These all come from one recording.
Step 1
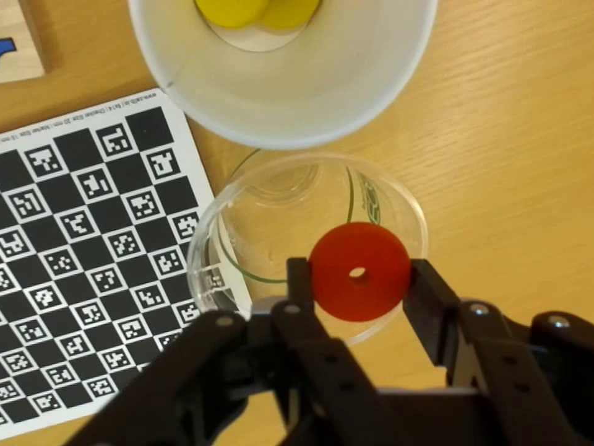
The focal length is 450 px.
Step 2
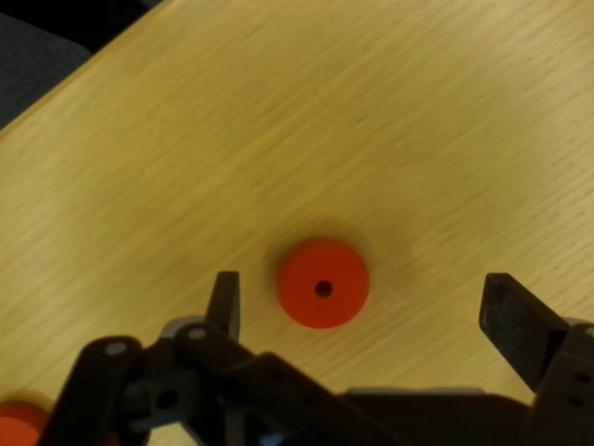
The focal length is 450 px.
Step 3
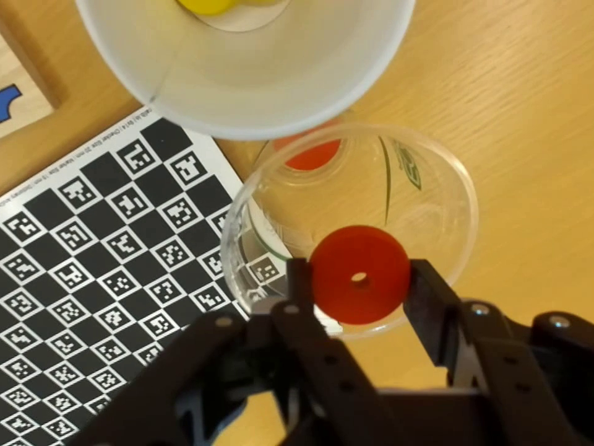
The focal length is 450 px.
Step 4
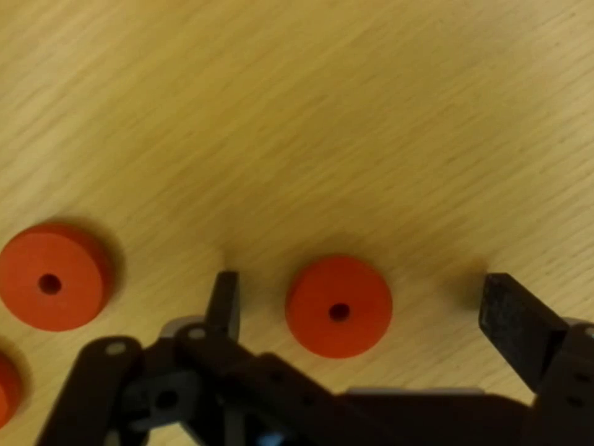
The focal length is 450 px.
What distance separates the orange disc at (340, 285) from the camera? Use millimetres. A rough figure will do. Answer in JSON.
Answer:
{"answer_mm": 153}
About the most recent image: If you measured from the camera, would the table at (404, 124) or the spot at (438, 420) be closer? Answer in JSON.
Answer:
{"answer": "spot at (438, 420)"}
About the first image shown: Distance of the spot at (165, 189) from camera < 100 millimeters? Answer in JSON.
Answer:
{"answer": false}
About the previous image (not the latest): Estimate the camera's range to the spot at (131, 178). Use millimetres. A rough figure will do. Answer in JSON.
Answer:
{"answer_mm": 244}
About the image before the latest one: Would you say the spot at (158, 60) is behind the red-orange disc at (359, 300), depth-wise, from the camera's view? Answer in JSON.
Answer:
{"answer": false}
